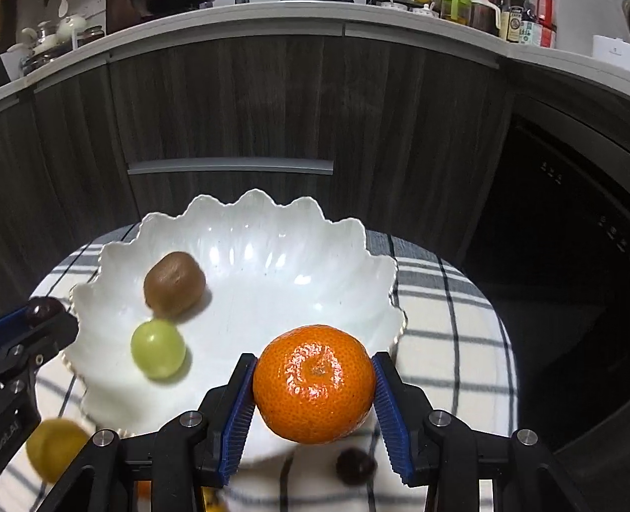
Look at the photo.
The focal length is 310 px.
Weighing the spot at x=397, y=508 against the spot at x=544, y=156 for camera distance, the nearer is the spot at x=397, y=508.
Weighing the spot at x=216, y=236 against the spot at x=131, y=177 for camera distance, the nearer is the spot at x=216, y=236.
Weighing the spot at x=449, y=366 against the spot at x=78, y=117 for camera distance, the nearer is the spot at x=449, y=366.
